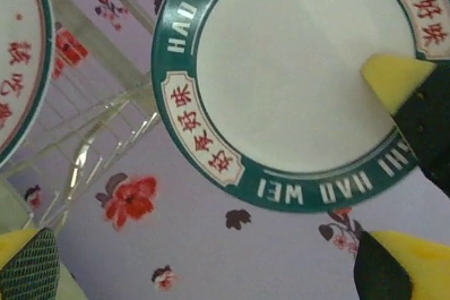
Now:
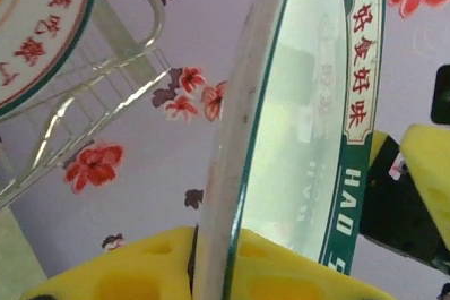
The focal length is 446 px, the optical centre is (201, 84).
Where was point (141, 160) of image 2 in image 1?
[176, 187]
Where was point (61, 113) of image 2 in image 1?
[83, 156]
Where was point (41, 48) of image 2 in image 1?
[7, 109]
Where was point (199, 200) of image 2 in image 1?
[242, 221]
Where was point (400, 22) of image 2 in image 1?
hidden
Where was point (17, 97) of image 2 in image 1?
out of view
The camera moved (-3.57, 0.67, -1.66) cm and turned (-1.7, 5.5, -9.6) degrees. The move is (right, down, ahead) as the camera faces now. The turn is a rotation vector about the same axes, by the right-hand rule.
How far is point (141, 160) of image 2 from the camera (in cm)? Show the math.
Match in image 1: (176, 187)
Lens distortion: small
Corrected for the turn = (176, 187) rotated by (1.7, -5.5, 9.6) degrees = (117, 165)
Disparity in x = 117 − 141 = -24 px
Pixels from centre = 117 − 201 = -84 px
Depth = (focal length × move right − pixels from centre × move ahead) ÷ disparity = (446 × (-3.57) − (-84) × (-1.66)) ÷ (-24) = (-1592.22 − 139.44) ÷ (-24) = -1731.66 ÷ (-24) = 72.2 cm
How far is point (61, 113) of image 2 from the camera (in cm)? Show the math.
Match in image 1: (83, 156)
Lens distortion: small
Corrected for the turn = (83, 156) rotated by (1.7, -5.5, 9.6) degrees = (27, 120)
Disparity in x = 27 − 61 = -34 px
Pixels from centre = 27 − 201 = -174 px
Depth = (focal length × move right − pixels from centre × move ahead) ÷ disparity = (446 × (-3.57) − (-174) × (-1.66)) ÷ (-34) = (-1592.22 − 288.84) ÷ (-34) = -1881.06 ÷ (-34) = 55.3 cm
